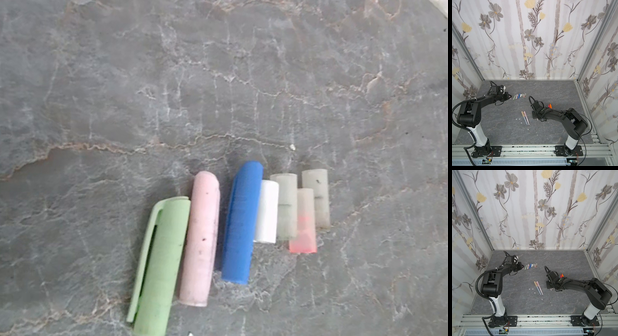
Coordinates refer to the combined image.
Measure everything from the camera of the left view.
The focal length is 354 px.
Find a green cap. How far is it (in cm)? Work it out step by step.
Location: (162, 266)
Edge pixels: (137, 261), (178, 270)
Span in pixels = √((178 - 137)² + (270 - 261)²) = 42 px
Actual span ≈ 1.8 cm
Depth = focal length × actual span / span in pixels = 354 × 1.8 / 42 = 15.2 cm
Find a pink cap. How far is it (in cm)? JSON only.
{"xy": [201, 238], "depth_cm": 16.2}
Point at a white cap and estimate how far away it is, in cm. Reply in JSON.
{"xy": [267, 210], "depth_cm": 18.7}
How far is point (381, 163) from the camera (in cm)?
29.6
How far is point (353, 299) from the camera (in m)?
0.25
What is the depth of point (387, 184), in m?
0.30
